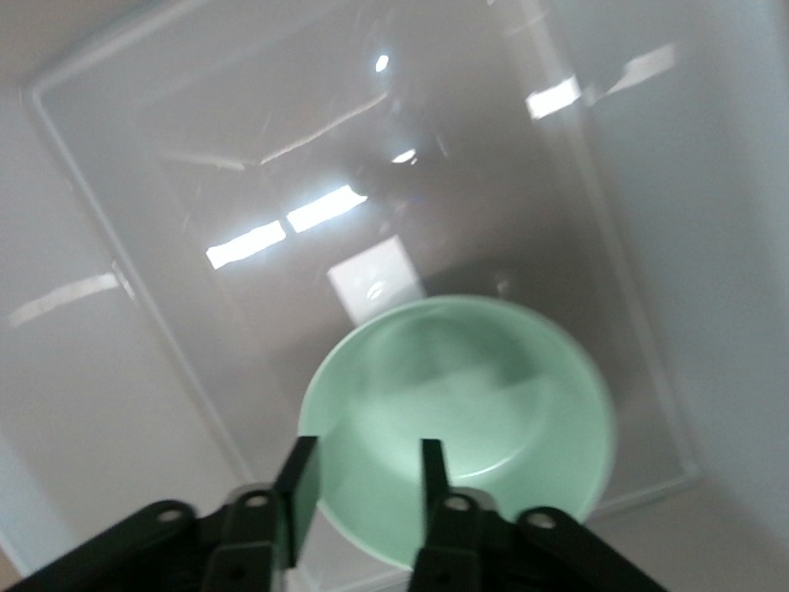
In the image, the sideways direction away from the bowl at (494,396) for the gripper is left.
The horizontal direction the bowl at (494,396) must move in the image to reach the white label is left.
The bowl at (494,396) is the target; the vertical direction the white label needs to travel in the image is down.
